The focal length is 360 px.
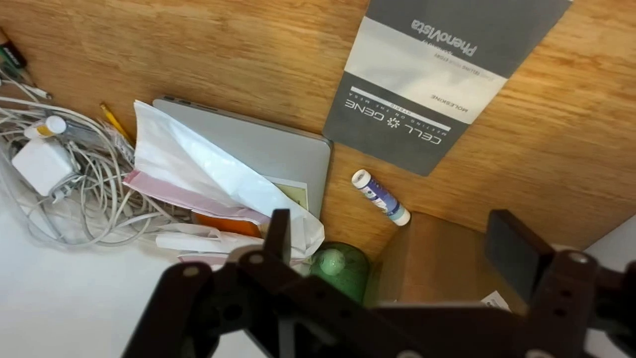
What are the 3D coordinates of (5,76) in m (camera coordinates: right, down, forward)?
(-0.407, -0.136, 0.473)

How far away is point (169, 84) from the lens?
0.415 metres

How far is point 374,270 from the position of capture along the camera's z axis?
569 millimetres

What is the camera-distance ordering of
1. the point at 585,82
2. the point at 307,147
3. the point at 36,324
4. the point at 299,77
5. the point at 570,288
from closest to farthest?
1. the point at 570,288
2. the point at 585,82
3. the point at 299,77
4. the point at 307,147
5. the point at 36,324

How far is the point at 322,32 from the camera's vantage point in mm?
319

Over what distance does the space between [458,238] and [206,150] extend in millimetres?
333

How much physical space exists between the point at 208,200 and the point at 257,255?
39.0 centimetres

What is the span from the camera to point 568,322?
8.1 cm

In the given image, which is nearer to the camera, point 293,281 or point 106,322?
point 293,281

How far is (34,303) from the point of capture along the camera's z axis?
0.580 m

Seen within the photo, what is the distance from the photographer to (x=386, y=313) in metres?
0.092

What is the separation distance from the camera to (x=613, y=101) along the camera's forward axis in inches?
11.82

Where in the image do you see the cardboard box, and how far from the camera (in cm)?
[444,264], 42.9 cm

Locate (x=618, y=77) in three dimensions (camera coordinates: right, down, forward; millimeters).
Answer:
(233, -81, 285)

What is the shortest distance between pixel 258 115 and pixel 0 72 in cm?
34.9

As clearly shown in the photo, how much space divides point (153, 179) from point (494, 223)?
0.456 metres

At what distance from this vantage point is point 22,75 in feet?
1.509

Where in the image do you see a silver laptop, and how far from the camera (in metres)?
(283, 149), 0.431 metres

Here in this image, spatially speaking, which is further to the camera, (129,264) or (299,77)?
(129,264)
